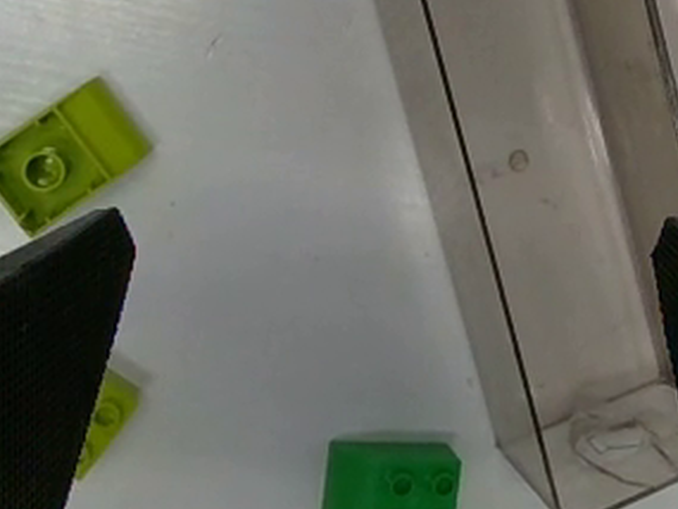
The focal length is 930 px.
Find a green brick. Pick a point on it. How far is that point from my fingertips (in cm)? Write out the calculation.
Where the fingertips would meet: at (387, 228), depth ≈ 14.9 cm
Green brick: at (391, 491), depth ≈ 33.5 cm
Forward = object depth - fingertip depth = 33.5 - 14.9 = 18.6 cm
Right of the fingertips ≈ -0.6 cm
Down from the fingertips ≈ 11.7 cm
Total distance = sqrt(forward^2 + right^2 + down^2) = sqrt(18.6^2 + (-0.6)^2 + 11.7^2) = 22.0 cm
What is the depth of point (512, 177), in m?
0.367
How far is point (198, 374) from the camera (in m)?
0.337
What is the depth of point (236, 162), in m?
0.338
